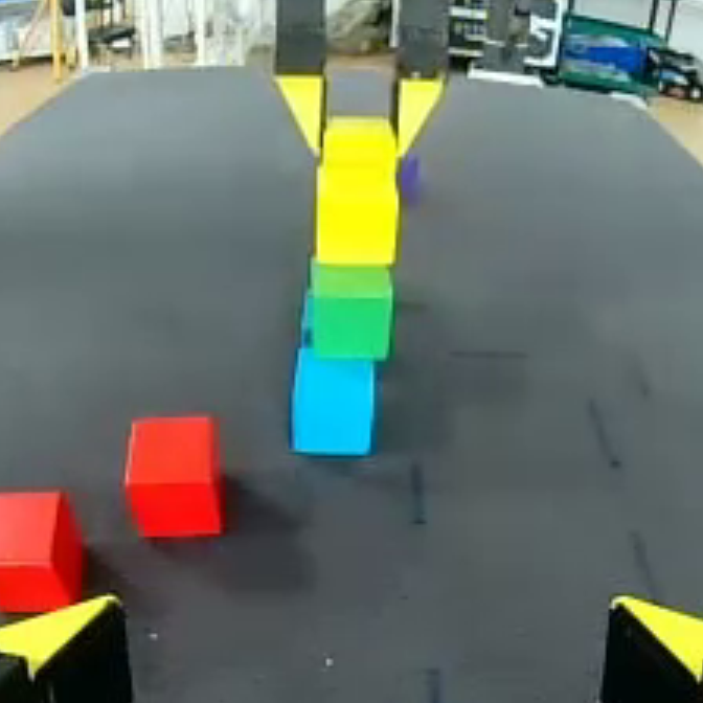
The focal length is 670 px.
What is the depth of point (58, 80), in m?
3.239
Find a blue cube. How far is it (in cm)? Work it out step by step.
Location: (331, 384)
Edge pixels: (334, 359), (334, 453)
Size in the image = 453 - 359 = 94 px
Real size ~ 3.6 cm
Distance from the camera = focal length * real size / size in the image = 670 * 3.6 / 94 = 25.7 cm
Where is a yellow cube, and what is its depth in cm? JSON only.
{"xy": [353, 196], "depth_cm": 23.8}
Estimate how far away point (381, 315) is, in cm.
24.5
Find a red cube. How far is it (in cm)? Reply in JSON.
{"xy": [171, 453], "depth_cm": 21.4}
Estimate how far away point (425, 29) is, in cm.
25.5
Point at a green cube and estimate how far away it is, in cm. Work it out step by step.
Location: (353, 296)
Edge pixels: (351, 268), (351, 359)
Size in the image = 359 - 268 = 91 px
Real size ~ 3.4 cm
Distance from the camera = focal length * real size / size in the image = 670 * 3.4 / 91 = 25.0 cm
